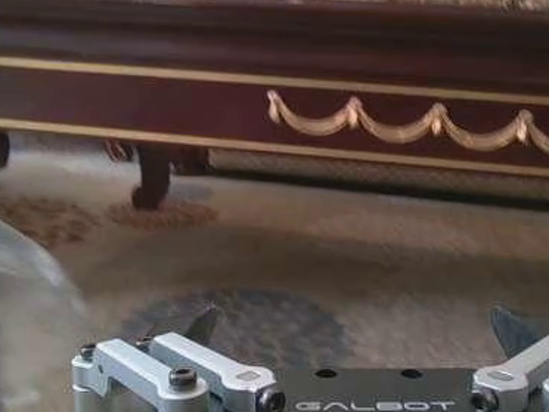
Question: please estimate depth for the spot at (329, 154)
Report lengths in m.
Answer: 0.786 m

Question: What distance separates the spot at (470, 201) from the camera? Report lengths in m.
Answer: 1.899 m

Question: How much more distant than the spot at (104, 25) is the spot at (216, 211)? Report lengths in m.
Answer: 0.851 m

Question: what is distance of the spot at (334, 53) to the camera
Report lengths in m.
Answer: 0.746 m

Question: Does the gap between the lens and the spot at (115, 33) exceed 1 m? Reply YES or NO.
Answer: NO

